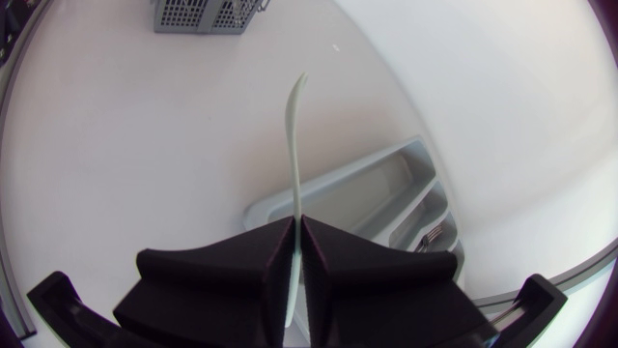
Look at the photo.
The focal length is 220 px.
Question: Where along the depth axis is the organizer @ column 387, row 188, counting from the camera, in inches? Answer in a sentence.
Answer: Its depth is about 13.2 inches.

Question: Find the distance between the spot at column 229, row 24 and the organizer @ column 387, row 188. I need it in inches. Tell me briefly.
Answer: roughly 13.9 inches

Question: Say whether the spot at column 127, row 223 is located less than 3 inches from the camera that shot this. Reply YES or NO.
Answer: NO

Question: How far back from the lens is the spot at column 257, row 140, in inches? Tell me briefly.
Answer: 9.3 inches from the camera.

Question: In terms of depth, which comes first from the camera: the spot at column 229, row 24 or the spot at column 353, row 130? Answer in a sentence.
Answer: The nearer one is the spot at column 229, row 24.

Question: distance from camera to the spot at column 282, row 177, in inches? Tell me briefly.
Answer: Somewhere near 9.3 inches.

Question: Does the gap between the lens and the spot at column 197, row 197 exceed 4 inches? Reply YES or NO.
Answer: YES

